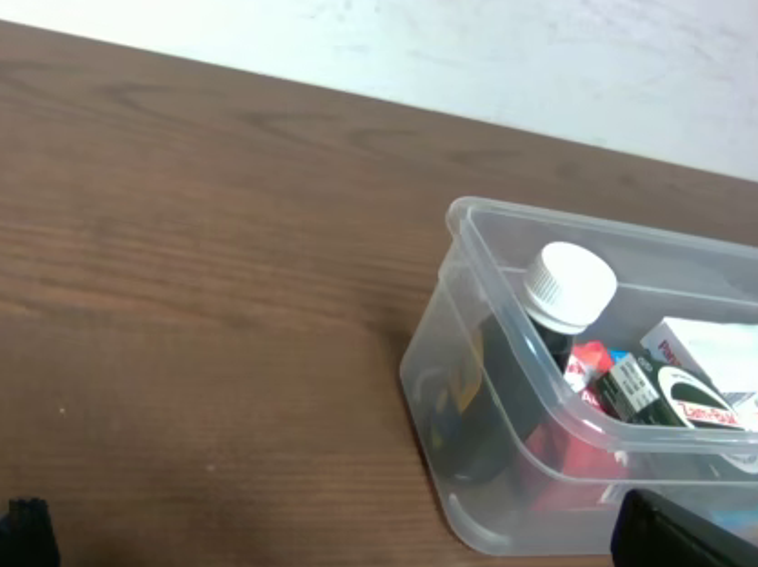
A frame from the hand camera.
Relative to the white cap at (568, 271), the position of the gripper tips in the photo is lower.
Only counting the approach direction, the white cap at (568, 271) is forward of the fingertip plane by 4.9 inches.
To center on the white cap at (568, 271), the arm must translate right.
